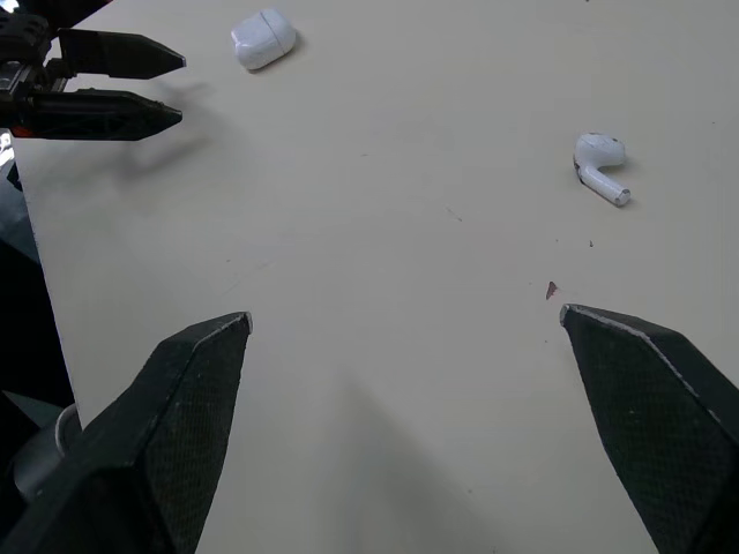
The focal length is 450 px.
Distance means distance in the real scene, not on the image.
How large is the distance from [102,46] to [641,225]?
1.104 ft

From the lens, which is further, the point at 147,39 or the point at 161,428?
the point at 147,39

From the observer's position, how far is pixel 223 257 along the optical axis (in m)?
0.209

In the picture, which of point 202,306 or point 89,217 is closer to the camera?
point 202,306

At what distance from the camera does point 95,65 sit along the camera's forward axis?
30.4cm

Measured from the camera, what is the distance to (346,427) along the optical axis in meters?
0.139

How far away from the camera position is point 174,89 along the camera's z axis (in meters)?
0.326

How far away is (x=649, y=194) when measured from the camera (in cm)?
15.9

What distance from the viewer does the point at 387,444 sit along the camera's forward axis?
0.436 feet

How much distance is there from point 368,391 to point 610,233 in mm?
98

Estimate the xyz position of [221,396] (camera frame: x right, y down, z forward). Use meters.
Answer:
(-0.027, 0.022, 0.082)

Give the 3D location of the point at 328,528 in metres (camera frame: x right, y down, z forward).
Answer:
(-0.011, 0.067, 0.121)

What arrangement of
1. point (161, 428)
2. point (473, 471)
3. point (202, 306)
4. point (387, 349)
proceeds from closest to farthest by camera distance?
point (161, 428) → point (473, 471) → point (387, 349) → point (202, 306)

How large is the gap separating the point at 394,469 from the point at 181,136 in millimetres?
254

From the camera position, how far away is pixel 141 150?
0.295m

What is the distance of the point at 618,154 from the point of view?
0.545 feet

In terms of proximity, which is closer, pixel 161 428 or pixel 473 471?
pixel 161 428

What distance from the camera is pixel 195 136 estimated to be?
0.287 meters

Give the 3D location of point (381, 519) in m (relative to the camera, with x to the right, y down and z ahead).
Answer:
(0.003, 0.065, 0.121)

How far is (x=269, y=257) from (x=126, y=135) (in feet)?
0.508

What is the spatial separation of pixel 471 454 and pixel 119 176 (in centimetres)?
27.3

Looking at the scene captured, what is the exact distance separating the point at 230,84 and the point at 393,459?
28.1 cm

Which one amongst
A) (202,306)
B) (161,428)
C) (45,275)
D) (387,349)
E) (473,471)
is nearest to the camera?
(161,428)
